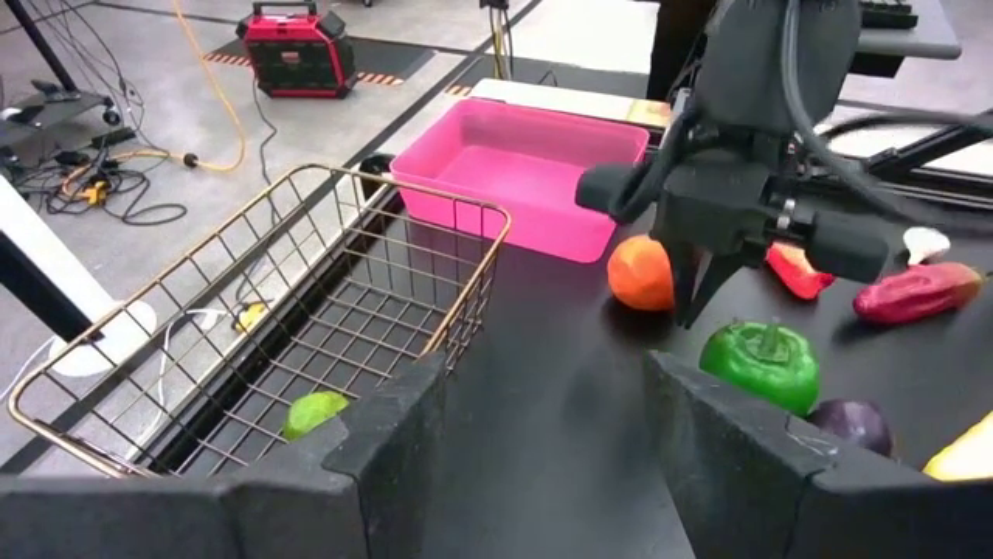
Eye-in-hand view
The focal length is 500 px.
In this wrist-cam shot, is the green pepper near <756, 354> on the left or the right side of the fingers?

Right.

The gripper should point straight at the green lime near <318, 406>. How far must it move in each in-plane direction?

14.8 cm to the left, 15.9 cm down.

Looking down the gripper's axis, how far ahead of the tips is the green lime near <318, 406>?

22.6 cm.

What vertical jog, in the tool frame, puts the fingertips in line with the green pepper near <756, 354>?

10.8 cm down.

